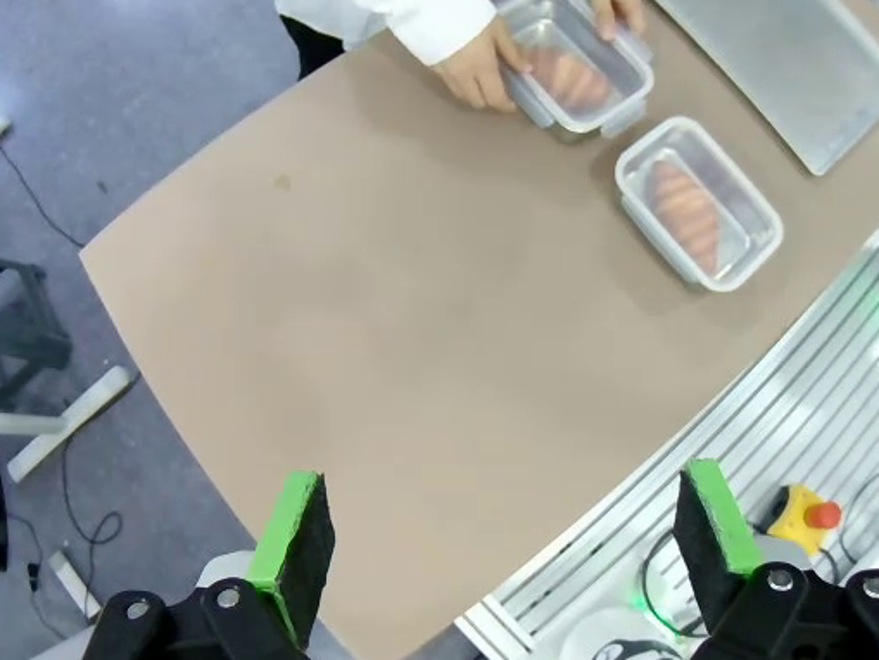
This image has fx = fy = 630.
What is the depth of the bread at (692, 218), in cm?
75.2
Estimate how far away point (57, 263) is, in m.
1.467
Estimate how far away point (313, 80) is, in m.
0.699
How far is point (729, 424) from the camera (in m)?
0.822
